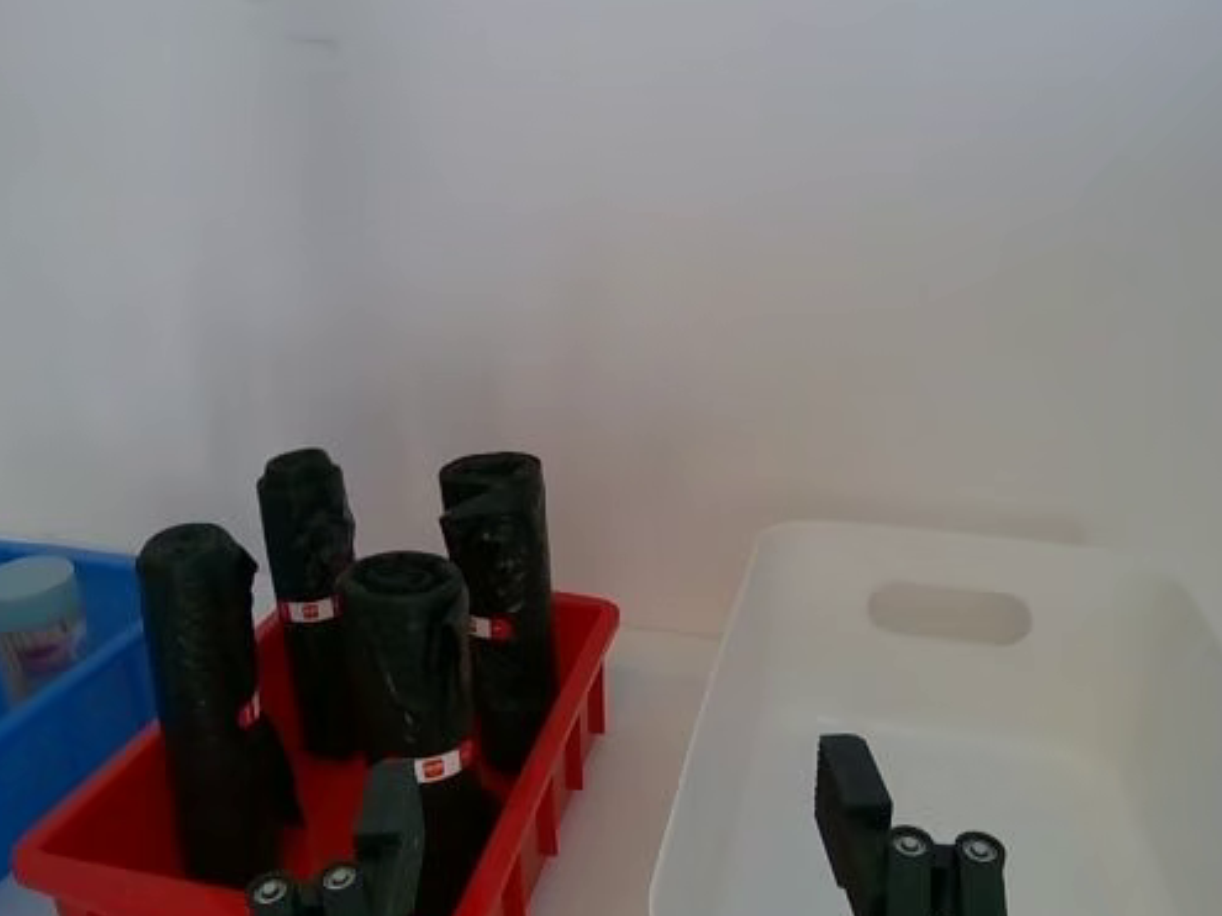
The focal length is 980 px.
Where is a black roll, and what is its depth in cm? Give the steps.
Position in the image: (235, 796)
Edges: (158, 715), (258, 698)
Size in pixels = √((258 - 158)² + (715 - 698)²) = 101 px
Actual size ≈ 3.8 cm
Depth = focal length × actual size / size in pixels = 980 × 3.8 / 101 = 36.9 cm
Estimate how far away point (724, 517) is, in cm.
58.3
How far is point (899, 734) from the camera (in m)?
0.51
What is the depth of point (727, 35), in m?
0.48
